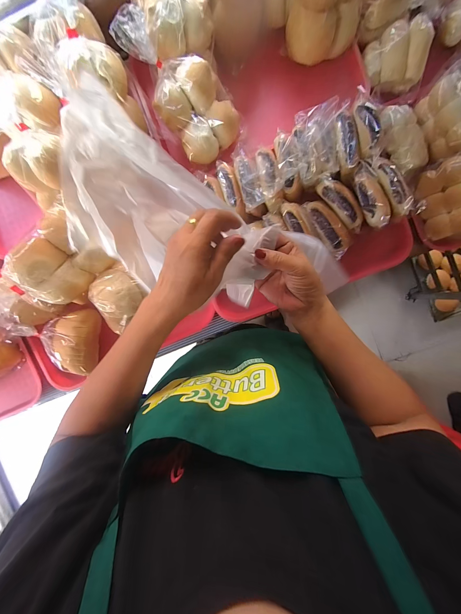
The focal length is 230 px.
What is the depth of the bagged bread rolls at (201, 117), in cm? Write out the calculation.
Edge pixels: (162, 64), (216, 159)
Physical span ≈ 20.1 cm
Span in the image = √((216 - 162)² + (159 - 64)²) = 109 px
Depth = focal length · physical span / span in the image = 230 · 20.1 / 109 = 42.4 cm
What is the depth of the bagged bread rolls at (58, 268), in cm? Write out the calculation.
Edge pixels: (3, 274), (114, 262)
Physical span ≈ 18.0 cm
Span in the image = √((114 - 3)² + (274 - 262)²) = 112 px
Depth = focal length · physical span / span in the image = 230 · 18.0 / 112 = 37.0 cm
